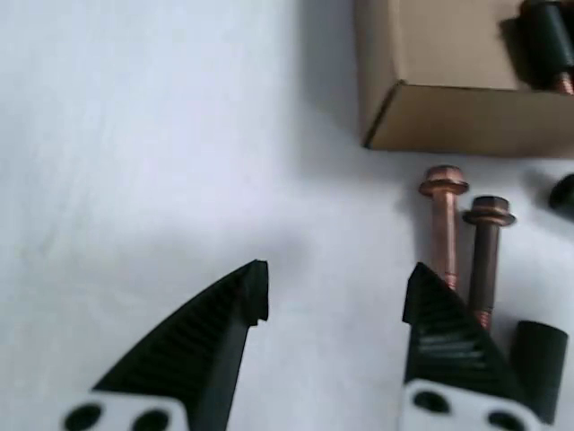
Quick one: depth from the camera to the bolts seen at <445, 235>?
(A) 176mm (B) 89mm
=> (A)
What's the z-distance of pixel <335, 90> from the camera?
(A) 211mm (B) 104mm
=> (A)
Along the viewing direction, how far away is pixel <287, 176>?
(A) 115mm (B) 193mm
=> (B)
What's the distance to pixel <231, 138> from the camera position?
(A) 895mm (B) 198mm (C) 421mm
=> (B)
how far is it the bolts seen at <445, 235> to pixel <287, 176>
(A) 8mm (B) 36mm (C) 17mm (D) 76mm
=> (D)
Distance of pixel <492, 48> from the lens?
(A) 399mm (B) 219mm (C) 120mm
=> (B)
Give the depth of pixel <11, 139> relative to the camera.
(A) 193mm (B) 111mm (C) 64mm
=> (A)
